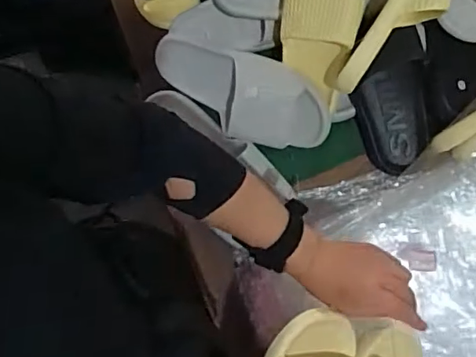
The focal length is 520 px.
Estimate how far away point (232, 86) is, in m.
0.71
